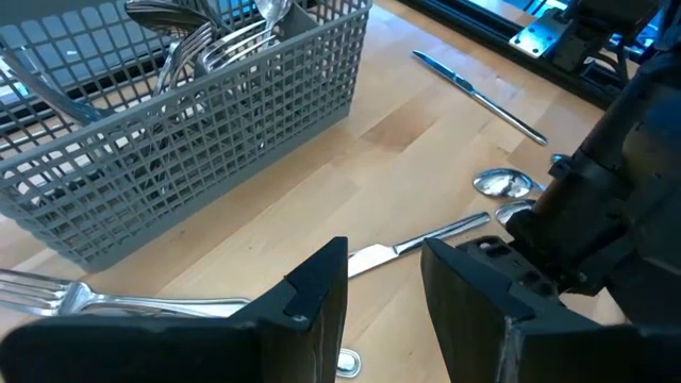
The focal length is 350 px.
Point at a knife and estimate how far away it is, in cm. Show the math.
Location: (445, 72)
Edges: (414, 50), (546, 143)
Size in pixels = √((546 − 414)² + (143 − 50)²) = 161 px
Real size ≈ 22.4 cm
Depth = focal length × real size / size in pixels = 350 × 22.4 / 161 = 48.7 cm
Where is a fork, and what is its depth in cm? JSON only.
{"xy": [36, 294], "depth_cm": 25.9}
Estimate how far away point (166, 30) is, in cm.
22.5
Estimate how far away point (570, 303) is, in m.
0.306
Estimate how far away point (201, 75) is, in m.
0.256
